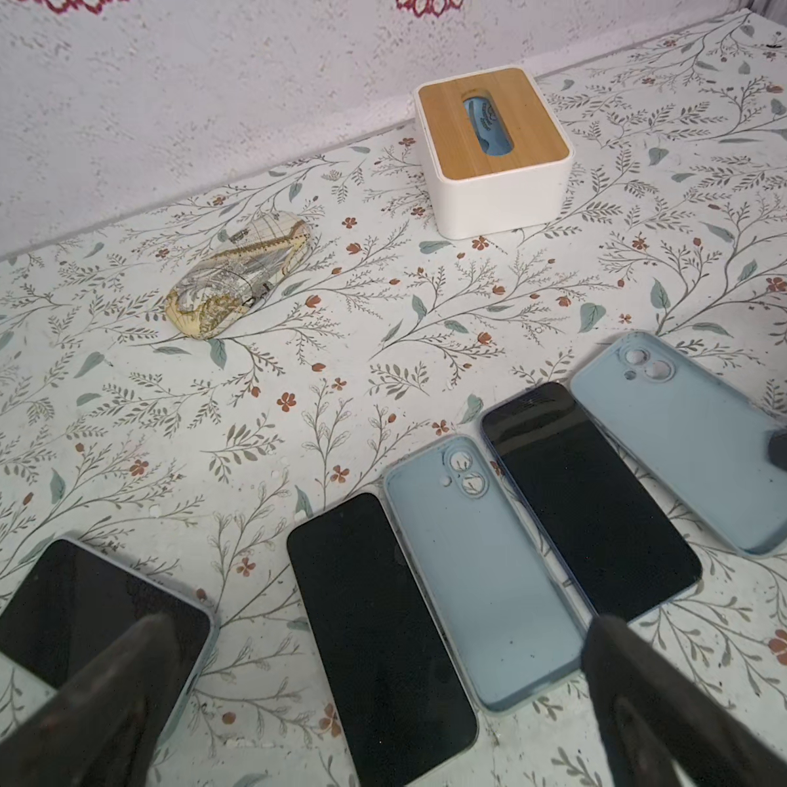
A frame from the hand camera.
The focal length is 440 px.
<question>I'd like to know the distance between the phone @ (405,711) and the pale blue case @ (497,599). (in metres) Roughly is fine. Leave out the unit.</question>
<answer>0.08</answer>
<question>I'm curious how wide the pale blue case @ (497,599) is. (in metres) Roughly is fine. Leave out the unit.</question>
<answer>0.08</answer>
